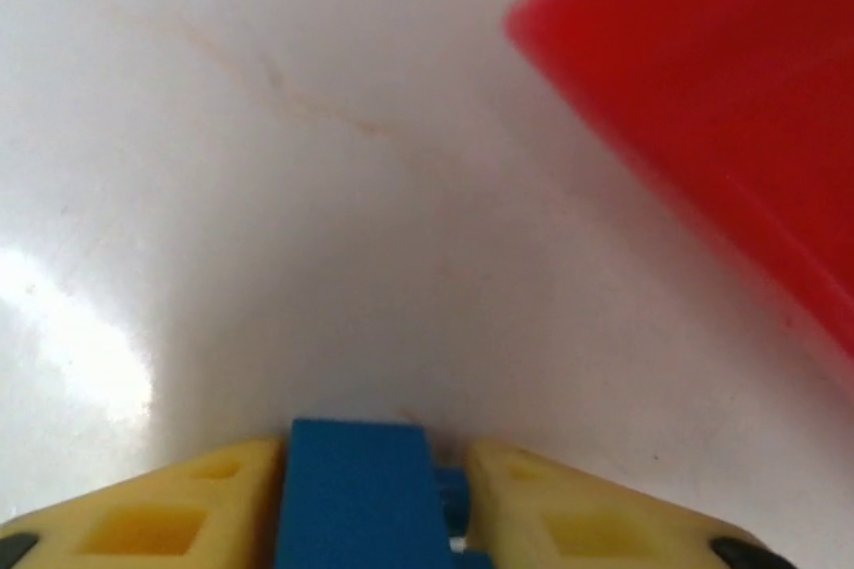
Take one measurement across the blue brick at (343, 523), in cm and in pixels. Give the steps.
Physical size ≈ 1.9 cm
Endpoints: (279, 523), (446, 523)
Apparent size = 446 − 279 = 167 px
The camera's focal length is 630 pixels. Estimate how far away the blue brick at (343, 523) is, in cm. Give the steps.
Distance = focal length × physical size ÷ apparent size = 630 × 1.9 ÷ 167 = 7.2 cm
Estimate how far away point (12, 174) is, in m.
0.081
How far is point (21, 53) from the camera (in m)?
0.077
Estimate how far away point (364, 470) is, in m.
0.079
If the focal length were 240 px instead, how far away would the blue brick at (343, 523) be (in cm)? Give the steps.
Distance = focal length × physical size ÷ apparent size = 240 × 1.9 ÷ 167 = 2.7 cm
